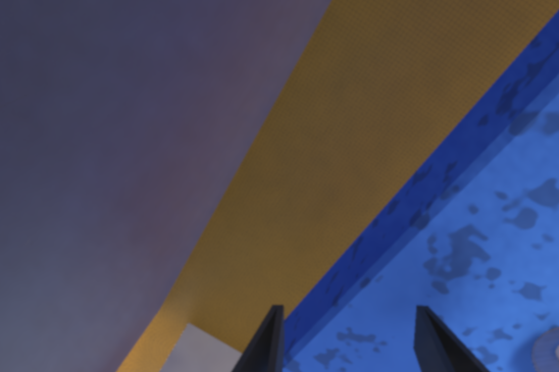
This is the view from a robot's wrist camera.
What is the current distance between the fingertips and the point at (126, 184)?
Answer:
20.7 cm
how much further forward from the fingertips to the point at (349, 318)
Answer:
1.2 cm
